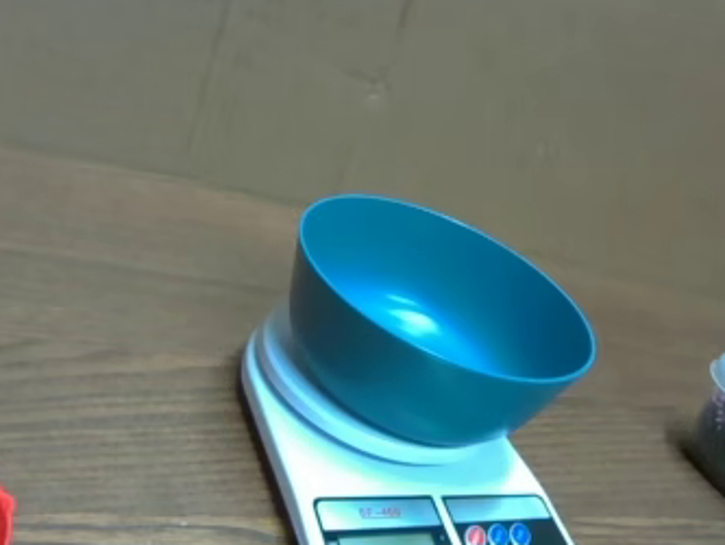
Input: Need depth of the blue bowl from the camera. In millimeters, please. Don't use digits.
Output: three hundred five millimetres
Input: Estimate the blue bowl's real width, not how big it looks in the image. In millimeters, please. Don't use digits.
Output: one hundred thirty-four millimetres
